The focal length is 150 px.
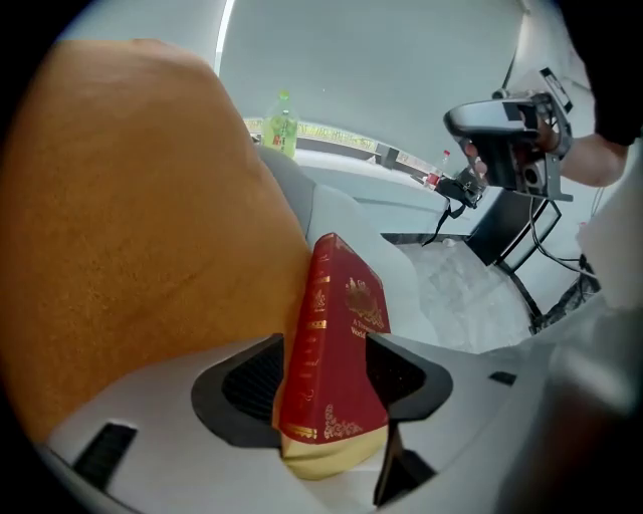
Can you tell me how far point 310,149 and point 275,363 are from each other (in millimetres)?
798

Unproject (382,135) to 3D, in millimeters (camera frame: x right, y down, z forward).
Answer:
(278, -593, 581)

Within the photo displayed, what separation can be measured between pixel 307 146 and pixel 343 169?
28.4 centimetres

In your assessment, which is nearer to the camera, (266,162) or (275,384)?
(275,384)

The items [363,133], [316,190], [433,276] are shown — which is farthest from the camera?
[433,276]

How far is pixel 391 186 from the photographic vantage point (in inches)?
22.34

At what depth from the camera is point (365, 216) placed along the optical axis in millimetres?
439

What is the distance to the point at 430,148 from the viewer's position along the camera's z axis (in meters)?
0.682

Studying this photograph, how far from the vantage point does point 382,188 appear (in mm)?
563

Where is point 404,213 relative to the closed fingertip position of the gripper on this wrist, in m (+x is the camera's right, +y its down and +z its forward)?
(0.404, -0.287, 0.599)

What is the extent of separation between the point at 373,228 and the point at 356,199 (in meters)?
0.197

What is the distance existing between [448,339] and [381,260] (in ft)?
1.889

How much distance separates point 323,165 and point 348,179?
0.327 ft

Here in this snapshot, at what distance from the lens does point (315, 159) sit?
0.514 m

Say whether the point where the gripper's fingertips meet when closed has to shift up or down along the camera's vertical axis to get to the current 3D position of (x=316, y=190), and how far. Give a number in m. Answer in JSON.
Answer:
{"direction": "up", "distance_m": 0.248}

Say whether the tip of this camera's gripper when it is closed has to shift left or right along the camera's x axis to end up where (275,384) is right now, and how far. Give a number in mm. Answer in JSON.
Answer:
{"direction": "left", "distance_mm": 45}

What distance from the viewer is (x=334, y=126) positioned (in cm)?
51.0

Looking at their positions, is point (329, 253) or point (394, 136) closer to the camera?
point (329, 253)

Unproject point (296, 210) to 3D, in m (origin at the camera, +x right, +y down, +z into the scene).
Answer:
(-0.063, -0.113, 0.340)

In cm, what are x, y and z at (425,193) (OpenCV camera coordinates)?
(50.6, -32.9, 64.2)

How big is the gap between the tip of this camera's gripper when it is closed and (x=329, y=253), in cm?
12.8

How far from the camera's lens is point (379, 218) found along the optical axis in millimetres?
687

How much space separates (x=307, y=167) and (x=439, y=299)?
2.832 feet

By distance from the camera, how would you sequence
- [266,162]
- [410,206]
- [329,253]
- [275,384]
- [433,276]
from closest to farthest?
[275,384]
[329,253]
[266,162]
[410,206]
[433,276]

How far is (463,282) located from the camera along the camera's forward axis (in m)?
0.804

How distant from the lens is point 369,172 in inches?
22.11

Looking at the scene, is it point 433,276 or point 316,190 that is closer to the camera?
point 316,190
